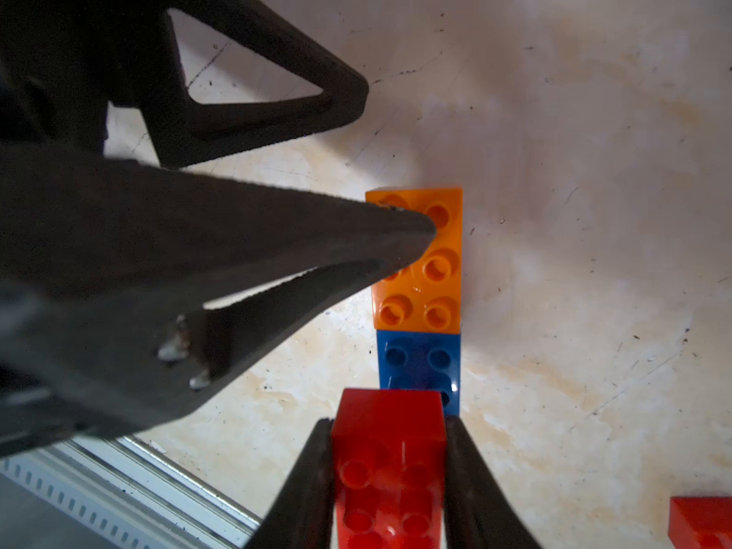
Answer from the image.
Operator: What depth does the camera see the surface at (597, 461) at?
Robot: 17.8 cm.
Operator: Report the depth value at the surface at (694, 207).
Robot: 13.1 cm.
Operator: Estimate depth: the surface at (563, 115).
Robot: 13.2 cm.
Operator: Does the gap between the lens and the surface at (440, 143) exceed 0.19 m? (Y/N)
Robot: N.
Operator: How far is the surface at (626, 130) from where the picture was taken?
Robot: 12.9 cm.
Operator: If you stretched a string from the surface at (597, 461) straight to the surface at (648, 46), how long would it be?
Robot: 20.2 cm.
